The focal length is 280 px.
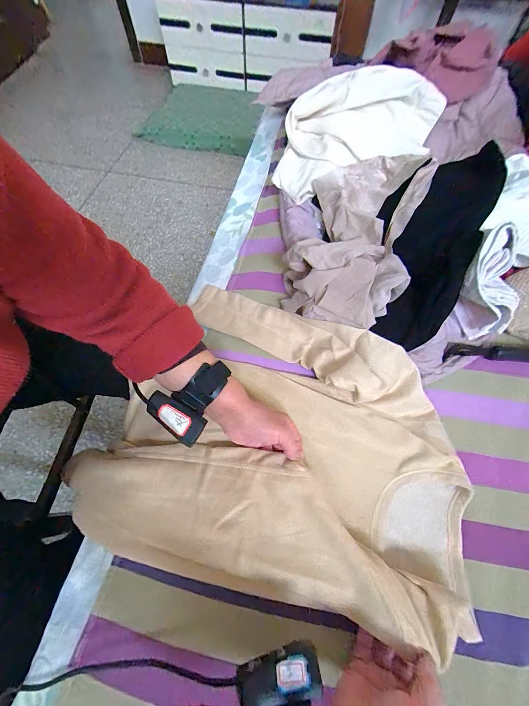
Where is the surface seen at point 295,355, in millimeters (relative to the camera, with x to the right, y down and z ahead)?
(51, 4, 448)

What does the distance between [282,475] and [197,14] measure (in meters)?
2.65

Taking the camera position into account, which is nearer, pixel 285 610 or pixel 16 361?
pixel 16 361

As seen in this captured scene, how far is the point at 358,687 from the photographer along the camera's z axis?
0.25 meters

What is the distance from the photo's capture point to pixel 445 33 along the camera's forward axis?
1.929ft

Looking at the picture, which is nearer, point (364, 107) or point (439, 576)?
point (439, 576)

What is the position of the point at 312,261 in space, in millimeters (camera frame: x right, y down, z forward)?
(70, -134, 407)

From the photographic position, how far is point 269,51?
5.686ft

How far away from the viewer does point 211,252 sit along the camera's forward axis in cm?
62.0

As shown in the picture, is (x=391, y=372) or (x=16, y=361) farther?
(x=391, y=372)

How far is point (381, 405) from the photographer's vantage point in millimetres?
422

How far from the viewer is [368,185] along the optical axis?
51.0 cm

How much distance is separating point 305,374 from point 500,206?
16.46 inches

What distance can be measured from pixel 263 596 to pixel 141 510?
0.583 feet

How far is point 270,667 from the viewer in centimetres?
23.8

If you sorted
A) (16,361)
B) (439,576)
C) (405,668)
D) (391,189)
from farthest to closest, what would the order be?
(391,189) → (439,576) → (405,668) → (16,361)

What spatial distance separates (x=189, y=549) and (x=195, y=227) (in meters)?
1.37

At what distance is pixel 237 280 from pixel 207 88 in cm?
218.8

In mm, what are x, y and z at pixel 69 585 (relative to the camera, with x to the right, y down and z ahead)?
(-247, 294, 351)

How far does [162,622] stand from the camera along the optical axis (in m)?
0.31

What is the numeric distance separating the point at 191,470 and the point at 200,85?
260.2 centimetres

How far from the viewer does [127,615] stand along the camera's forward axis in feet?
1.02

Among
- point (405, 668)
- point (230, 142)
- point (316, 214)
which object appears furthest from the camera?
point (230, 142)
